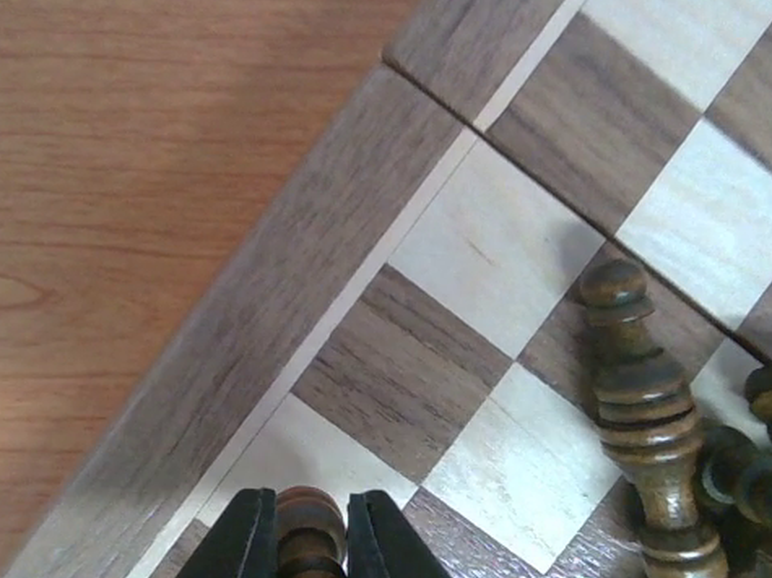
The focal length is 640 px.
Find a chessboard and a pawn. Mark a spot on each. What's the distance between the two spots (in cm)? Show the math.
Chessboard: at (608, 86), depth ≈ 11.7 cm
Pawn: at (647, 419), depth ≈ 10.7 cm
Gap in the image plane ≈ 6.0 cm
Depth gap = 11.7 − 10.7 = 1.0 cm
Total distance = √(gap in the image plane² + depth gap²) = √(6.0² + 1.0²) = 6.1 cm
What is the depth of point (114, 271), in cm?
14.0
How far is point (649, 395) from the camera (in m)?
0.106
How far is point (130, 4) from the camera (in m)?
0.137
